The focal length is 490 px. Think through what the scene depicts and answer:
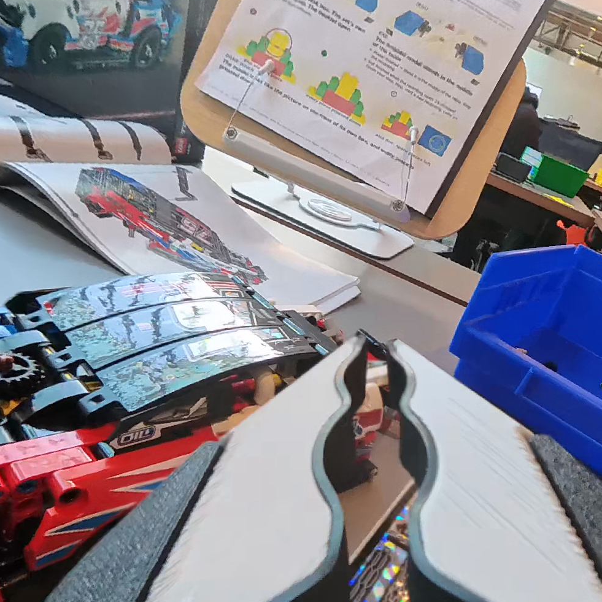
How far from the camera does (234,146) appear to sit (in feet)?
1.913

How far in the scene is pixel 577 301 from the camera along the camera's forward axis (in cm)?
54.5

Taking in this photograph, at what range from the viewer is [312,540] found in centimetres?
7.0

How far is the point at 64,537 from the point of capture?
0.145 metres

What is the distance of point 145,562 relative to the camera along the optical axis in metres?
0.070

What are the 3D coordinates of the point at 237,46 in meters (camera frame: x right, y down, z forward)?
(-0.058, -0.261, 0.615)

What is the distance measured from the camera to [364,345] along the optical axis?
130mm

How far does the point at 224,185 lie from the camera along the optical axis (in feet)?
2.306

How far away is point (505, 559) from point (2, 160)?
0.484m

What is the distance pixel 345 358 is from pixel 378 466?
0.166m

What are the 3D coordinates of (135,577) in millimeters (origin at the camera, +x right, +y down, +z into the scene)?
(-23, 39, 68)

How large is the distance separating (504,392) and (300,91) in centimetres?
40.6

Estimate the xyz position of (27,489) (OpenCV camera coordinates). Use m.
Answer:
(-0.077, 0.056, 0.149)

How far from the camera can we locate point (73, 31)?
0.735 metres

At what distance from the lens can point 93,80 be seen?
29.13 inches
